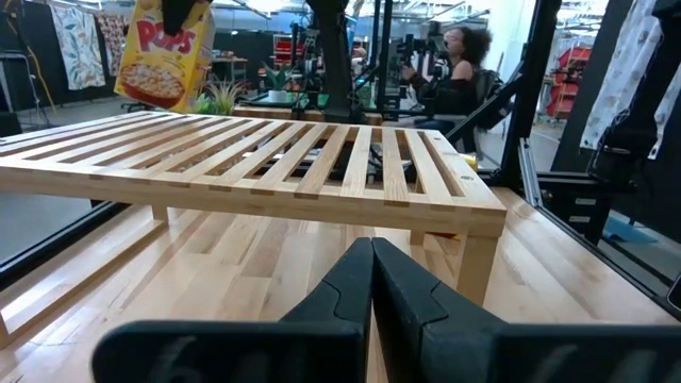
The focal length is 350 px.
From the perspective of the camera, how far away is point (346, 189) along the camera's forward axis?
8.54 inches

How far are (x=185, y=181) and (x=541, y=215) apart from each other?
0.623 metres

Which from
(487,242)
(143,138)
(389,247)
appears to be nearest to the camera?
(389,247)

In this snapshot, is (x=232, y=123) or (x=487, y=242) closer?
(x=487, y=242)

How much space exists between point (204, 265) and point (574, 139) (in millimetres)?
3476

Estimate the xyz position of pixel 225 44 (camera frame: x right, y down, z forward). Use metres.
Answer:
(-1.480, -1.887, 4.299)

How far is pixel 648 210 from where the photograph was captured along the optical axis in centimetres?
244.5

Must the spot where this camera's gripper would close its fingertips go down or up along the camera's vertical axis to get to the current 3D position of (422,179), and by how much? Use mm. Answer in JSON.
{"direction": "up", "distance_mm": 30}

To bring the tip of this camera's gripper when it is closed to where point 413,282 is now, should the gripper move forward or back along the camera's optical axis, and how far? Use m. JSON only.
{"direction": "back", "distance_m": 0.036}

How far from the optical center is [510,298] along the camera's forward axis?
398mm

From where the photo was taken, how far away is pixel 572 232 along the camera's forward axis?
0.562m

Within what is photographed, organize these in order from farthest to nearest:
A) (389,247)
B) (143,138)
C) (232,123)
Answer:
(232,123), (143,138), (389,247)

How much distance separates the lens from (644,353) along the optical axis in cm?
3.6

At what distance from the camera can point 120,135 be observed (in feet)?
1.109

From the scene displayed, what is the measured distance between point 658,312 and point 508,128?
46.2 centimetres

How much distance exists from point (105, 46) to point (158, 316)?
5.279m

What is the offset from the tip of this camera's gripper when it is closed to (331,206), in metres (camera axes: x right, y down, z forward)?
(-0.017, -0.012, 0.099)

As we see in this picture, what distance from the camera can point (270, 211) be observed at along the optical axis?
0.214 m

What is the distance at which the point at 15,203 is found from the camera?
2.430 metres

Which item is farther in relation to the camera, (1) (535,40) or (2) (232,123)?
(1) (535,40)

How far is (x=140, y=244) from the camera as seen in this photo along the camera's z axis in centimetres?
46.8

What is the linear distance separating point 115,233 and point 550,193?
0.838 m

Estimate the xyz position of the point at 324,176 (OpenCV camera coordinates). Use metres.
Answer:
(-0.013, -0.013, 0.240)

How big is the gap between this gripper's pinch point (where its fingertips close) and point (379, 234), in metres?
0.431

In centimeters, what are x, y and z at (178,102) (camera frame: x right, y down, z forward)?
(-18.3, -10.2, 38.1)

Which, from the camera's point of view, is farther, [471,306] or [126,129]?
[126,129]

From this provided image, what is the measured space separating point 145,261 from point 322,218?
32.9 centimetres
